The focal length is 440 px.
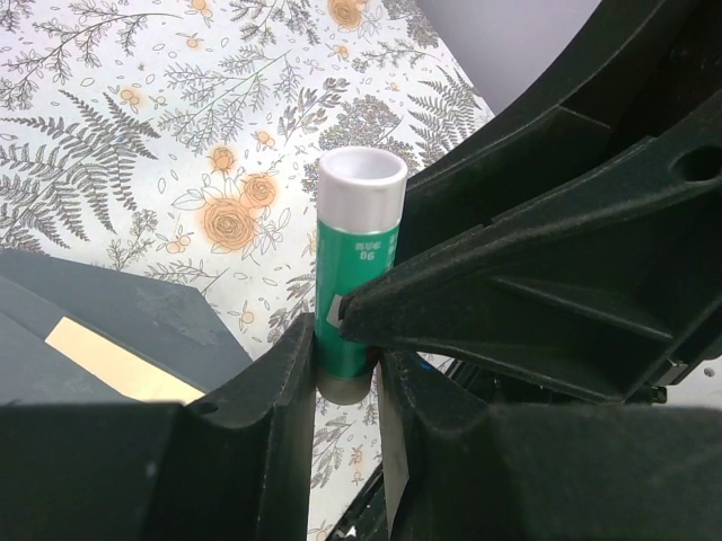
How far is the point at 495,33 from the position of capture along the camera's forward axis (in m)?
0.529

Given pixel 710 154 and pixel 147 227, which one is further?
pixel 147 227

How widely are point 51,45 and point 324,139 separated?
222 millimetres

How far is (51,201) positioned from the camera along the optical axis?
298 mm

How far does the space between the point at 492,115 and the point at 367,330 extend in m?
0.530

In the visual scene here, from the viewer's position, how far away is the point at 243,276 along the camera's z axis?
1.157ft

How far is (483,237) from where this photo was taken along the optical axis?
9.9 cm

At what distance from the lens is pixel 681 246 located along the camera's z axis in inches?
4.09

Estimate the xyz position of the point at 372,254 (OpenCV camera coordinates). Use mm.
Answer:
(5, -5, 100)

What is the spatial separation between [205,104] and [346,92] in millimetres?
147

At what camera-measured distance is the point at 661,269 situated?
0.107 metres

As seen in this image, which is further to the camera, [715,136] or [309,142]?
[309,142]

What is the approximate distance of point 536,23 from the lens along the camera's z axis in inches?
19.54

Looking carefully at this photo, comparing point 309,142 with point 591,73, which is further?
point 309,142

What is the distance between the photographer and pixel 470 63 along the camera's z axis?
56.8cm

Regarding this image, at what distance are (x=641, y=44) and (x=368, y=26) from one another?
0.432 meters

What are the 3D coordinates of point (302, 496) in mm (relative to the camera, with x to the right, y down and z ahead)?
(-12, 53, 104)

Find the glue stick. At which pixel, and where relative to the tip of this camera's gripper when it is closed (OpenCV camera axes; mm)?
(359, 259), offset (3, -21, -49)
